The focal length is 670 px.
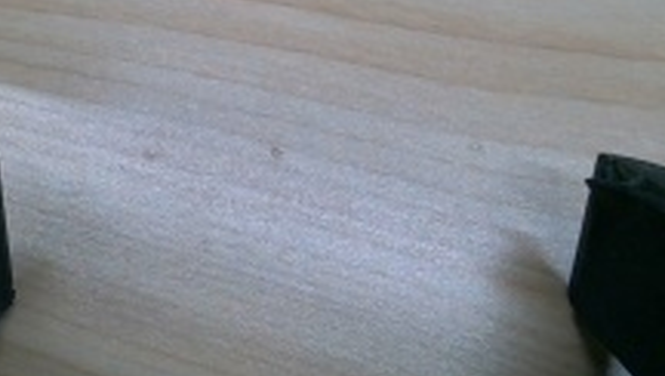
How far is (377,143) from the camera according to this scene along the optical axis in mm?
114

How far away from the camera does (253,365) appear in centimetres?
9.6

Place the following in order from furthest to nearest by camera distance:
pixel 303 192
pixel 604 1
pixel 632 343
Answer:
1. pixel 604 1
2. pixel 303 192
3. pixel 632 343

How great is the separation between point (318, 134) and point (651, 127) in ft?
0.187

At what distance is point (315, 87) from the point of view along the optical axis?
0.383ft

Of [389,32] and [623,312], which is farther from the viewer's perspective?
[389,32]

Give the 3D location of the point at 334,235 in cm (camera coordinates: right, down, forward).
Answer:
(0.0, 0.7, 10.6)

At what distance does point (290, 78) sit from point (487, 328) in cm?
5.1

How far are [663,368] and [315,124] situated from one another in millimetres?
59

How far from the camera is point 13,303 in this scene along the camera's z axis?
0.094 meters

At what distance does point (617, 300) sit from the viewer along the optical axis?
0.088 metres

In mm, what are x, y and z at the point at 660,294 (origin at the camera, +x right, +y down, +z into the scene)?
(36, 12, 82)

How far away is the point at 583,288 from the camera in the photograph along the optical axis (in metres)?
0.102

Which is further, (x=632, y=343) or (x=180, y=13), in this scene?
(x=180, y=13)

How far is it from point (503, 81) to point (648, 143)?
0.084ft

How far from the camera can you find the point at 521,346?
4.07 inches

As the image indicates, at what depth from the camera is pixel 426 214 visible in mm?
110

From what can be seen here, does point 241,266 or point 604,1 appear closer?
point 241,266

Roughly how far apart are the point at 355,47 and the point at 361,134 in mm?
18

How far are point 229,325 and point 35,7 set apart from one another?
6.9cm

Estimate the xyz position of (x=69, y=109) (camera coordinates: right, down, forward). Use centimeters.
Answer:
(-4.5, -1.3, 10.8)

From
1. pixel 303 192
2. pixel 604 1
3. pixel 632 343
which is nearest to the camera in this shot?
pixel 632 343

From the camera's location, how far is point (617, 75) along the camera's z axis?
0.415 feet
